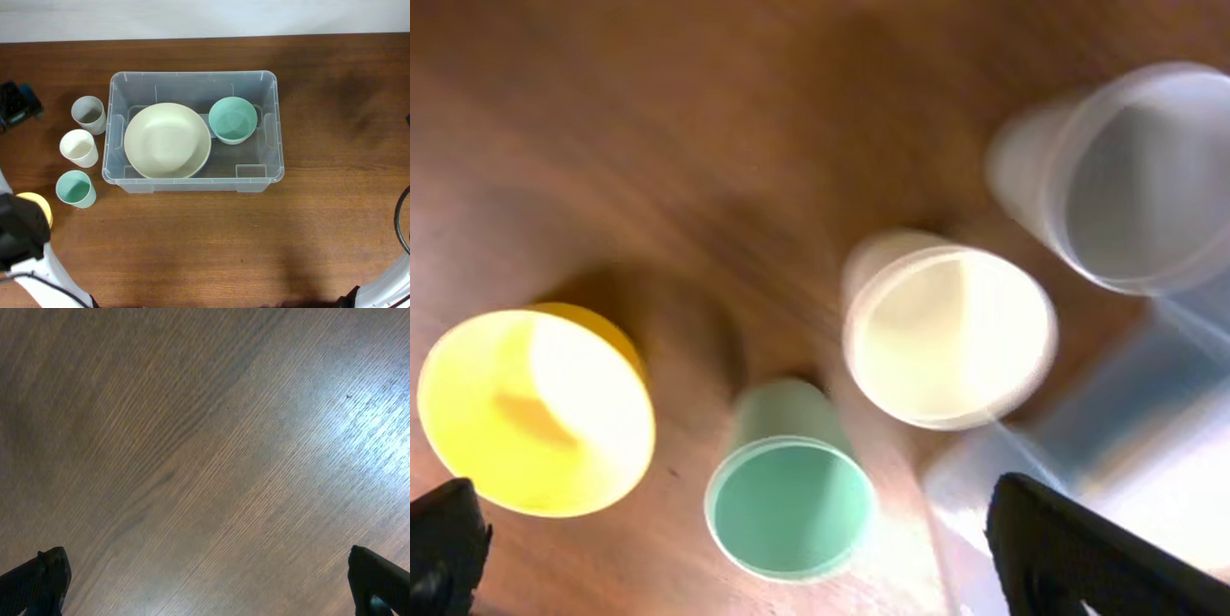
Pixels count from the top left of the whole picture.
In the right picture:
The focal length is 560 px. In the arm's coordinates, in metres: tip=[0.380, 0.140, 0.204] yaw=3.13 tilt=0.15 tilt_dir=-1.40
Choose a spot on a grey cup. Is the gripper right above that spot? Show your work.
Grey cup: pixel (1143, 180)
Spot straight below the gripper: (754, 250)
Offset right in the picture: about 0.179 m
Offset up in the picture: about 0.043 m
Picture right, in the arm's axes = (cos(yaw), sin(yaw)) = (cos(3.13), sin(3.13)) = (-1.000, 0.012)
Picture up, in the arm's axes = (-sin(yaw), cos(yaw)) = (-0.012, -1.000)
Move = offset right * picture right + offset up * picture up = 0.179 * (-1.000, 0.012) + 0.043 * (-0.012, -1.000) = (-0.180, -0.041) m
Goal = tip + move = (0.380, 0.140) + (-0.180, -0.041) = (0.200, 0.099) m
Distance to move = sqrt((-0.180)^2 + (-0.041)^2) = 0.185 m
Lined up (within 0.02 m)? 0.185 >= 0.02, so no
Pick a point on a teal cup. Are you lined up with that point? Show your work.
Teal cup: pixel (790, 504)
Spot straight below the gripper: (754, 250)
Offset right in the picture: about 0.022 m
Offset up in the picture: about -0.132 m
Picture right, in the arm's axes = (cos(yaw), sin(yaw)) = (cos(3.13), sin(3.13)) = (-1.000, 0.012)
Picture up, in the arm's axes = (-sin(yaw), cos(yaw)) = (-0.012, -1.000)
Move = offset right * picture right + offset up * picture up = 0.022 * (-1.000, 0.012) + (-0.132) * (-0.012, -1.000) = (-0.020, 0.132) m
Goal = tip + move = (0.380, 0.140) + (-0.020, 0.132) = (0.360, 0.272) m
Distance to move = sqrt((-0.020)^2 + 0.132^2) = 0.134 m
Lined up (within 0.02 m)? 0.134 >= 0.02, so no
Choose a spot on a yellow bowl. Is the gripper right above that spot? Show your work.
Yellow bowl: pixel (537, 411)
Spot straight below the gripper: (754, 250)
Offset right in the picture: about -0.130 m
Offset up in the picture: about -0.102 m
Picture right, in the arm's axes = (cos(yaw), sin(yaw)) = (cos(3.13), sin(3.13)) = (-1.000, 0.012)
Picture up, in the arm's axes = (-sin(yaw), cos(yaw)) = (-0.012, -1.000)
Move = offset right * picture right + offset up * picture up = -0.130 * (-1.000, 0.012) + (-0.102) * (-0.012, -1.000) = (0.131, 0.100) m
Goal = tip + move = (0.380, 0.140) + (0.131, 0.100) = (0.511, 0.240) m
Distance to move = sqrt(0.131^2 + 0.100^2) = 0.165 m
Lined up (within 0.02 m)? 0.165 >= 0.02, so no
